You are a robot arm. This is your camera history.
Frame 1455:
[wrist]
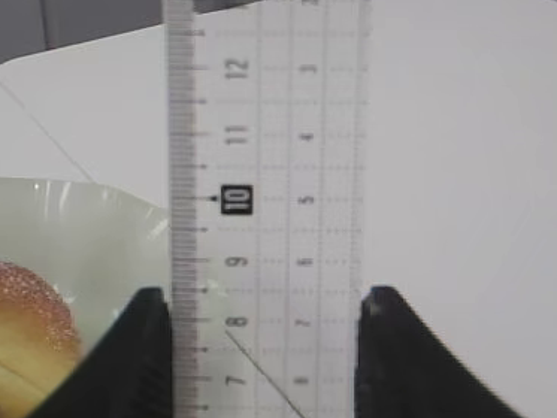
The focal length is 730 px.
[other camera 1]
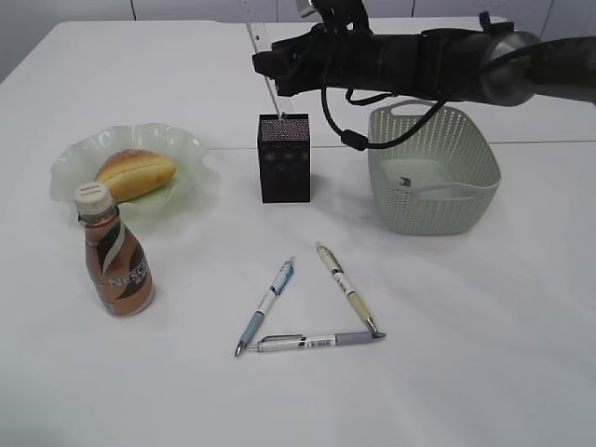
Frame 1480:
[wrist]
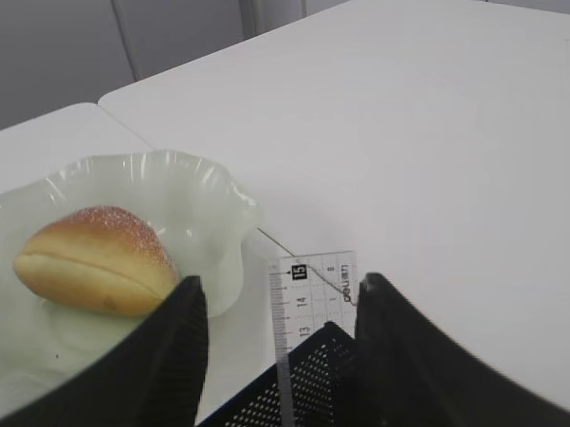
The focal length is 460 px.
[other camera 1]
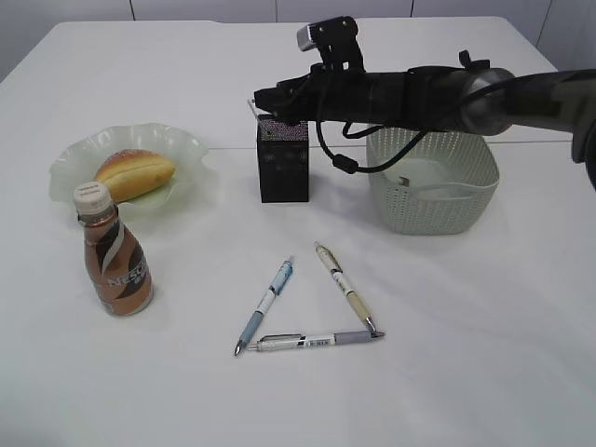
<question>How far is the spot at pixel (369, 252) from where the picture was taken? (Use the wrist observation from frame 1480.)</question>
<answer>34.8 centimeters</answer>
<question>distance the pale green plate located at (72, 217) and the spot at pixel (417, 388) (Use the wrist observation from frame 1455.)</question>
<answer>35.2 centimeters</answer>
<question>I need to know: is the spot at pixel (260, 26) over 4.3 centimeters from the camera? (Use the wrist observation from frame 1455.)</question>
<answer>yes</answer>
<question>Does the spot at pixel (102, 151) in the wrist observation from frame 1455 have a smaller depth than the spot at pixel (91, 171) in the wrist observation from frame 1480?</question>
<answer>no</answer>
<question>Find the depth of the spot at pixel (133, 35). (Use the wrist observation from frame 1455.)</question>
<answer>73.6 centimeters</answer>
